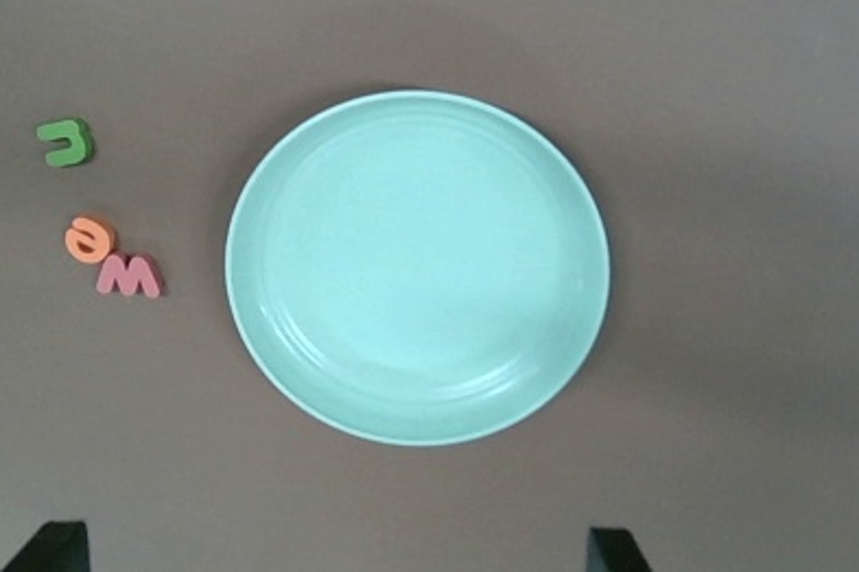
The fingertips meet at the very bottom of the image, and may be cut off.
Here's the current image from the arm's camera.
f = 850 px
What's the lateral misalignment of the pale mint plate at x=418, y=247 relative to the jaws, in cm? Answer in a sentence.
That's 2 centimetres right.
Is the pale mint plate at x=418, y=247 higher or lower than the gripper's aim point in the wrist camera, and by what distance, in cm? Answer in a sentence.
Move 2 centimetres up.
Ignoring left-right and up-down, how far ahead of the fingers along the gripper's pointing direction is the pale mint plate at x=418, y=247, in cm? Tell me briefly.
About 30 centimetres.
